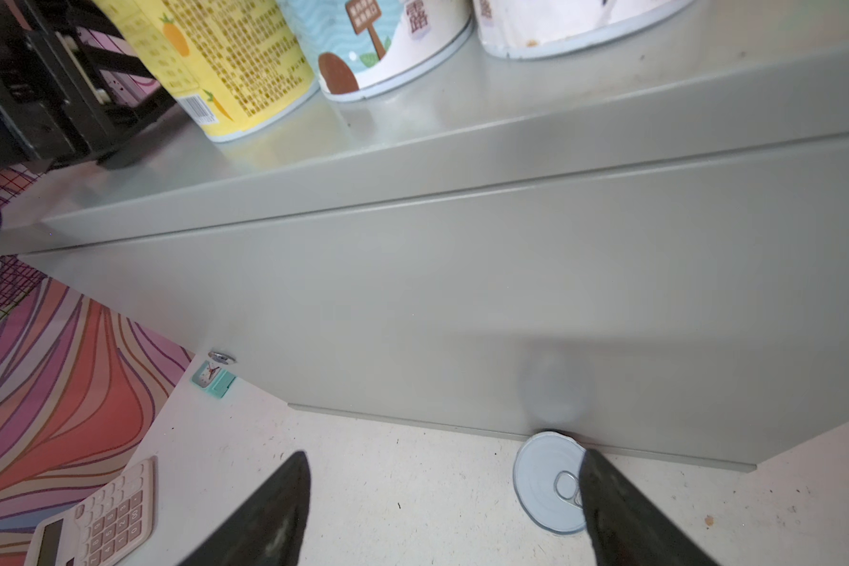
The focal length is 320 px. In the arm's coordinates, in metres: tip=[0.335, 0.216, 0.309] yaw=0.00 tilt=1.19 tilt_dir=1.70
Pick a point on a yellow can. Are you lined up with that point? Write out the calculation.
Yellow can: pixel (220, 50)
Where the gripper would land if lowered straight down: (532, 542)
Gap right in the image ≈ -0.062 m
Gap up in the image ≈ 0.130 m
Image right, in the arm's axes = (cos(yaw), sin(yaw)) = (cos(0.00), sin(0.00)) = (1.000, 0.000)
Image up, in the arm's axes = (-sin(yaw), cos(yaw)) = (0.000, 1.000)
Move = gap right · image right + gap up · image up = -0.062 · (1.000, 0.000) + 0.130 · (0.000, 1.000) = (-0.062, 0.130) m
Target = tip + move = (0.335, 0.216) + (-0.062, 0.130) = (0.273, 0.346) m
Distance to move = √((-0.062)² + 0.130²) = 0.144 m
Lined up (within 0.02 m)? 0.144 ≥ 0.02, so no
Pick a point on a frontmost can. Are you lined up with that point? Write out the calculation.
Frontmost can: pixel (373, 44)
Where the gripper would land if lowered straight down: (532, 542)
Gap right in the image ≈ 0.001 m
Gap up in the image ≈ 0.116 m
Image right, in the arm's axes = (cos(yaw), sin(yaw)) = (cos(0.00), sin(0.00)) = (1.000, 0.000)
Image up, in the arm's axes = (-sin(yaw), cos(yaw)) = (0.000, 1.000)
Move = gap right · image right + gap up · image up = 0.001 · (1.000, 0.000) + 0.116 · (0.000, 1.000) = (0.001, 0.116) m
Target = tip + move = (0.335, 0.216) + (0.001, 0.116) = (0.336, 0.332) m
Distance to move = √(0.001² + 0.116²) = 0.116 m
Lined up (within 0.02 m)? 0.116 ≥ 0.02, so no
